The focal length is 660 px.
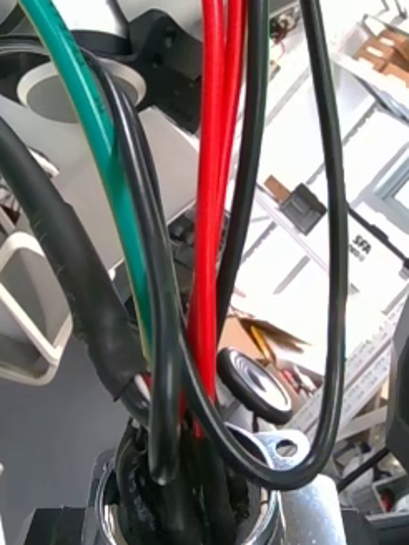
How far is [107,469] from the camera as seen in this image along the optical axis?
103 mm

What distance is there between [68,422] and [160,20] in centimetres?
169.3

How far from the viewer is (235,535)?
0.312 ft

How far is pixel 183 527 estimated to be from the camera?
9.3cm

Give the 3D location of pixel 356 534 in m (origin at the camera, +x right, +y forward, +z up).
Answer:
(0.024, 0.105, -0.042)

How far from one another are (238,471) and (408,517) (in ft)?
0.564

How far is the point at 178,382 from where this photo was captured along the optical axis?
3.48 inches

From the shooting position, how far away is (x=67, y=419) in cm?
193.7

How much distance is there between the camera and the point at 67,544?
10.2 cm

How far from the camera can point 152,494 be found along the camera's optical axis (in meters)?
0.095

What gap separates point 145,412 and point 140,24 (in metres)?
0.357

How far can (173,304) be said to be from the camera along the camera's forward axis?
89mm

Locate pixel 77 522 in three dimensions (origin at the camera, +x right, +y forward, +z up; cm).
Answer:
(-2.0, 10.5, -3.9)

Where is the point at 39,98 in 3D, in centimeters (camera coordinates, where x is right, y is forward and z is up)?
(-10.4, 40.7, 11.0)

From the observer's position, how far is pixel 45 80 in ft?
1.292
